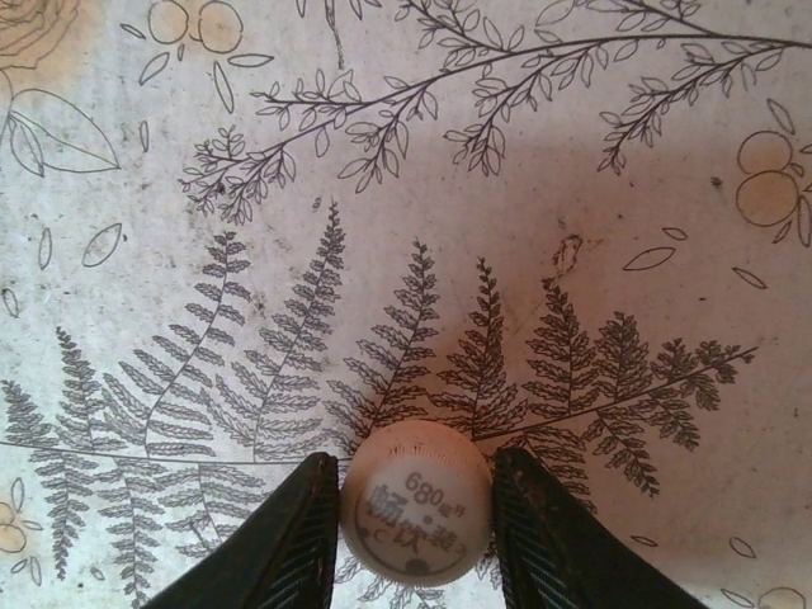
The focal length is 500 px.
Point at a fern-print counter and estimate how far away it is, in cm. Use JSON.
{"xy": [382, 190], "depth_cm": 9.4}
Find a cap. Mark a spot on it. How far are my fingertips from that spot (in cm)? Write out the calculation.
Where the fingertips would meet: pixel (418, 474), depth ≈ 9.6 cm
Cap: pixel (418, 518), depth ≈ 8.9 cm
Ahead = object depth - fingertip depth = 8.9 - 9.6 = -0.7 cm
Right of the fingertips ≈ 0.0 cm
Down from the fingertips ≈ 0.6 cm
Straight-line distance = √(ahead² + right² + down²) = √((-0.7)² + 0.0² + 0.6²) = 0.9 cm
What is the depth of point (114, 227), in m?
0.102
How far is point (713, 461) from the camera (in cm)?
9.5
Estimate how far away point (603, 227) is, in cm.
9.0
